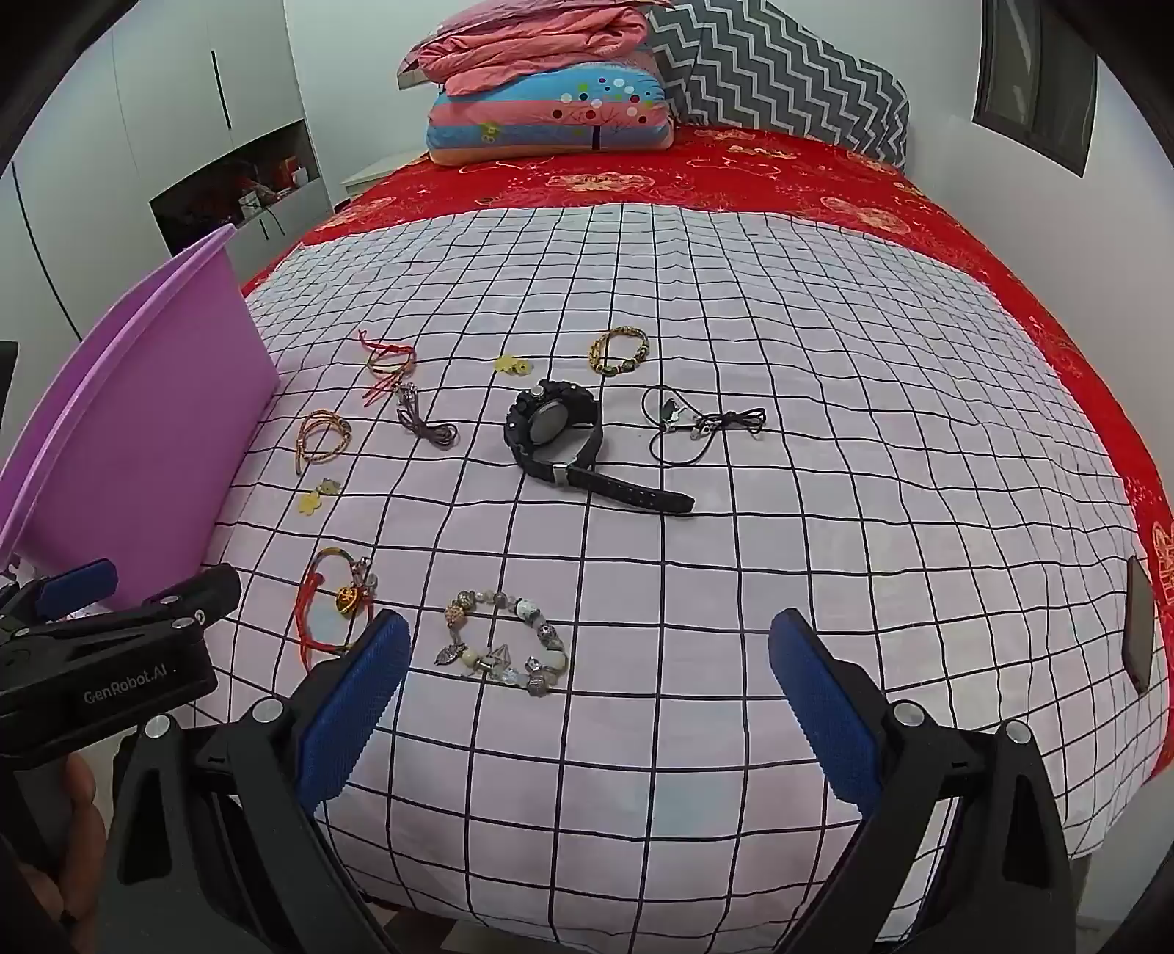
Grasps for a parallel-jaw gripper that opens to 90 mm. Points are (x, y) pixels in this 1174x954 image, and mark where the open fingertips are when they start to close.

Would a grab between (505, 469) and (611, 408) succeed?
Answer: Yes

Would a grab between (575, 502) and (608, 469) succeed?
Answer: Yes

